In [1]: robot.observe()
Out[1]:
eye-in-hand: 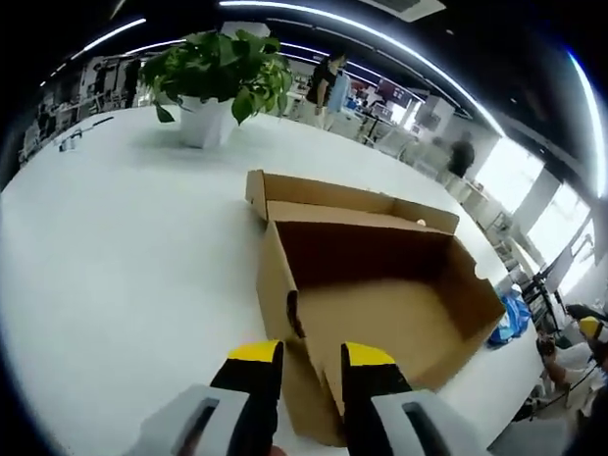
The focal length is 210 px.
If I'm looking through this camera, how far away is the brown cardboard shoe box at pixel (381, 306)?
22.9 cm
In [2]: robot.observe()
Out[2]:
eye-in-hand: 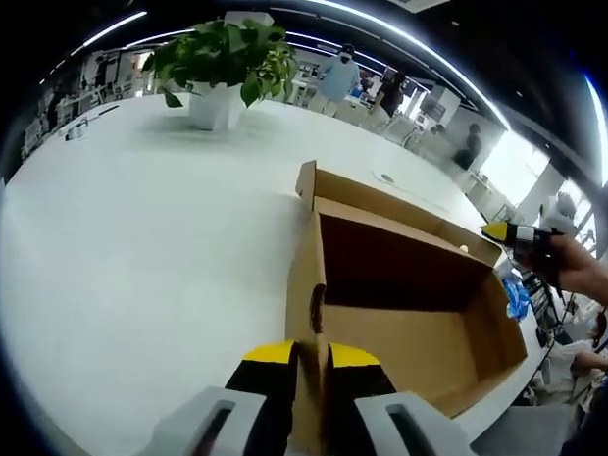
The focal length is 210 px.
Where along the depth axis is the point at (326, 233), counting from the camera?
15.8 cm
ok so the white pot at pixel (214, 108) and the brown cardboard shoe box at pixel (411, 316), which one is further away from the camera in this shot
the white pot
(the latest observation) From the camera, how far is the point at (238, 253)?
21.7 cm
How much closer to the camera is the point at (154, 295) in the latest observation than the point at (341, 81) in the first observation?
187.8 cm
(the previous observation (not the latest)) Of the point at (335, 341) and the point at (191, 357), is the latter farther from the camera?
no
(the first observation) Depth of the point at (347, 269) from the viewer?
23.5 cm
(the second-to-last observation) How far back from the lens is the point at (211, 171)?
35.7 cm
